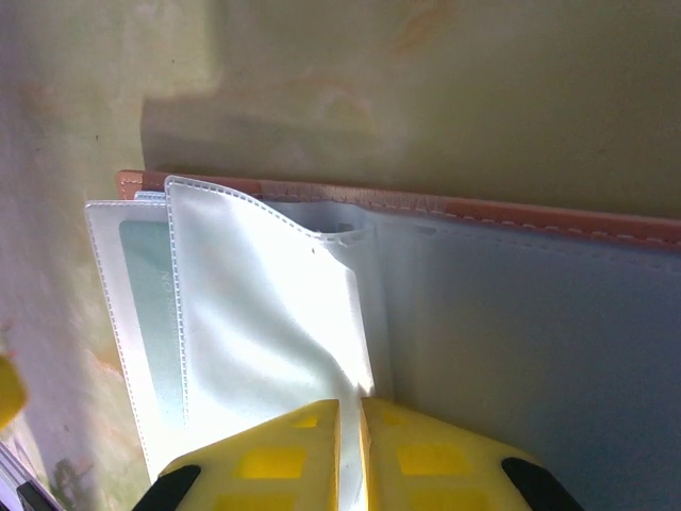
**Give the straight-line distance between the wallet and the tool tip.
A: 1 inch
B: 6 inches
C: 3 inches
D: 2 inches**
D

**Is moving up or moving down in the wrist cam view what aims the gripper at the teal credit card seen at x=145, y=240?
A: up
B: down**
A

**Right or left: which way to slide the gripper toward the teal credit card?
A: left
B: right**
A

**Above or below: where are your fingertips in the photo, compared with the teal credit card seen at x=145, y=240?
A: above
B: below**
B

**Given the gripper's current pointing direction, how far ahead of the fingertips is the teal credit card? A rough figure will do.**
1 inch

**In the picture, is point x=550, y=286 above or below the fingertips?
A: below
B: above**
B

